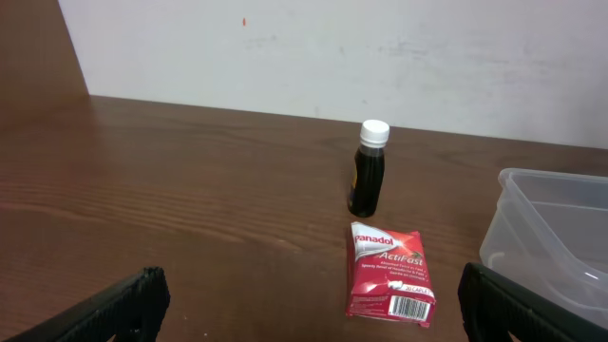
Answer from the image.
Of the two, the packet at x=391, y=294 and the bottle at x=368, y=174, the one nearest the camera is the packet.
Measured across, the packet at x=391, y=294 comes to 69 millimetres.
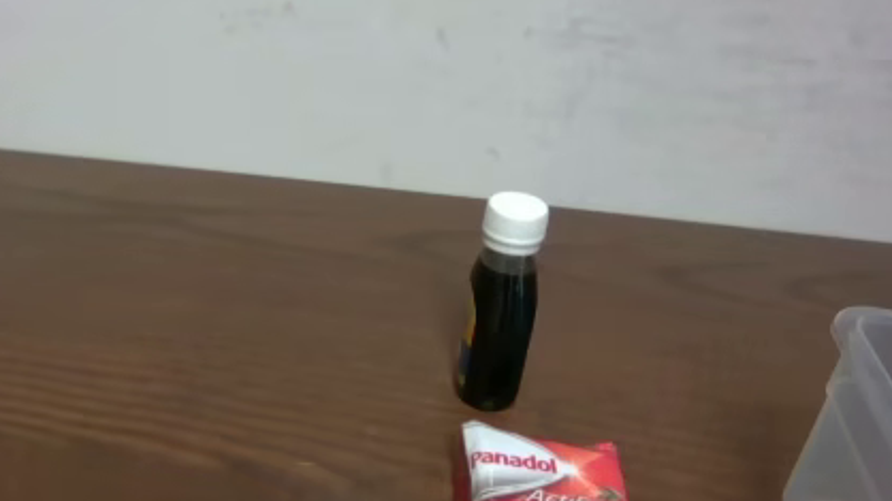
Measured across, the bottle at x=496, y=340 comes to 31 millimetres.
